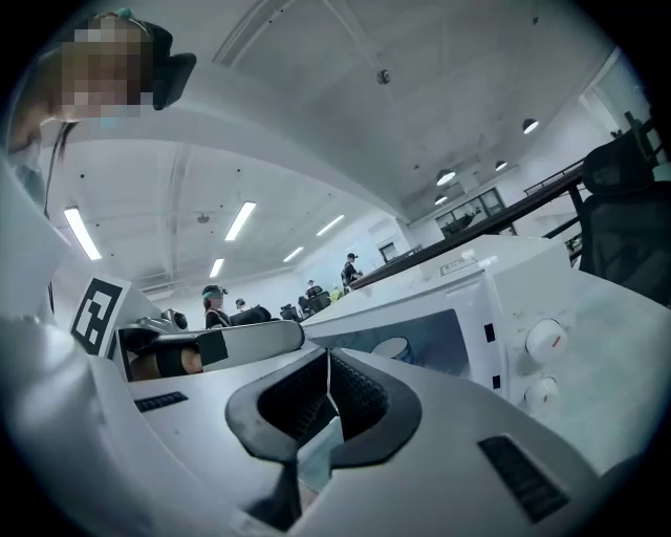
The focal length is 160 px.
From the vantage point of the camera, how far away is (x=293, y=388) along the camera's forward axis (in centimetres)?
7.1

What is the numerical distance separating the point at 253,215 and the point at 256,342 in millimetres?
3900

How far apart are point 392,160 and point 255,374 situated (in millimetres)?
3801

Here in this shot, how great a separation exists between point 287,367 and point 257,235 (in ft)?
14.918

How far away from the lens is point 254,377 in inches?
2.51

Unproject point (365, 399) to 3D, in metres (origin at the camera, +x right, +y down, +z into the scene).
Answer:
(0.017, 0.069, 0.069)

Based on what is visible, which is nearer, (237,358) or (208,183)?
(237,358)

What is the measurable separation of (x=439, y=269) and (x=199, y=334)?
0.924 feet

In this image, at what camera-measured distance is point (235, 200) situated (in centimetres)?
272.9

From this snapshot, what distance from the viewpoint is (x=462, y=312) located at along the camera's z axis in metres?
0.141

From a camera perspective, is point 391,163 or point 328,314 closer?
point 328,314

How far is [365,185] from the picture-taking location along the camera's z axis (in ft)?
7.230

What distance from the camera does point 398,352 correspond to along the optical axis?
0.792 feet

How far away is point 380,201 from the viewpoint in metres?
2.773

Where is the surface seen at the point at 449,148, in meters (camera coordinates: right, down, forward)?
(2.732, -2.845, 2.732)

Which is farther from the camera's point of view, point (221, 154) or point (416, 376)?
point (221, 154)

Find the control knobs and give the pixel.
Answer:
(544, 341)

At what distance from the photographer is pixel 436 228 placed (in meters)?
4.360
